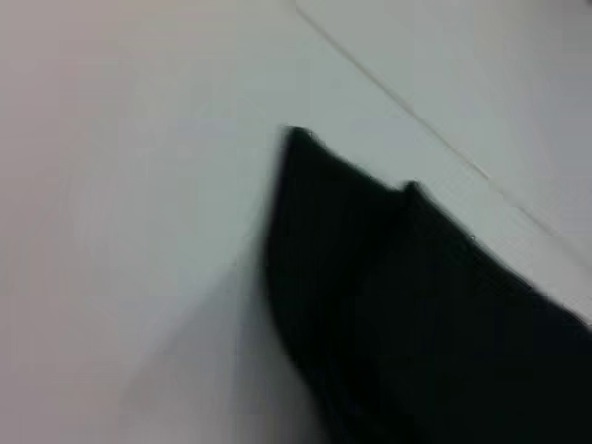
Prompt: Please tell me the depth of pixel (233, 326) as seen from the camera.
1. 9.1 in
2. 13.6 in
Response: 1

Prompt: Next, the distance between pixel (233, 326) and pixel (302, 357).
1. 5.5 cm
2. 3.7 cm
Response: 2

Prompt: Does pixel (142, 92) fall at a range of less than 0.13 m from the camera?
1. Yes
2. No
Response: 2

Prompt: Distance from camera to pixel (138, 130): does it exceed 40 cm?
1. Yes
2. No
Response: 2

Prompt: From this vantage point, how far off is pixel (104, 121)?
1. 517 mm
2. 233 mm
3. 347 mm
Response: 2

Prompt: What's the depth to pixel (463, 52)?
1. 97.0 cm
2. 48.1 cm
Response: 2

